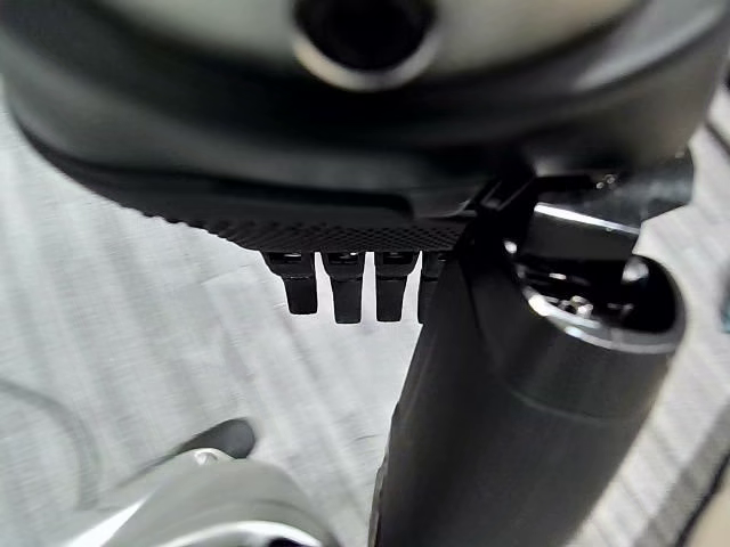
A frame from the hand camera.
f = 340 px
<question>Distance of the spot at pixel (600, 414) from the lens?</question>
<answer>Its depth is about 6.1 cm.</answer>
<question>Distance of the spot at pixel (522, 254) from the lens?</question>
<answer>Its depth is about 6.6 cm.</answer>
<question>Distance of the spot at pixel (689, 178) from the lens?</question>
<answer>Its depth is about 6.6 cm.</answer>
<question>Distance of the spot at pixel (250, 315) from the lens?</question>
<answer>Its depth is about 60.9 cm.</answer>
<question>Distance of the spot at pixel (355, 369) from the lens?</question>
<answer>Its depth is about 63.5 cm.</answer>
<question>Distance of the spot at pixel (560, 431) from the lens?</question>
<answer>Its depth is about 6.4 cm.</answer>
